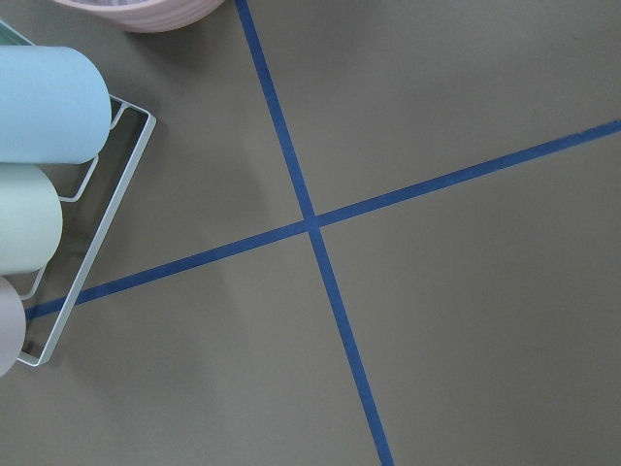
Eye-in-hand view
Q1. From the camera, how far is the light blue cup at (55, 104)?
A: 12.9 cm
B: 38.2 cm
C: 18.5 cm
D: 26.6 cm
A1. D

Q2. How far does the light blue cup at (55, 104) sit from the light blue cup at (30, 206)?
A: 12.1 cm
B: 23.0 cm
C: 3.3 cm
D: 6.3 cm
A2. D

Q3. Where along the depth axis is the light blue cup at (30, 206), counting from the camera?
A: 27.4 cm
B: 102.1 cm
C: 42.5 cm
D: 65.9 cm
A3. A

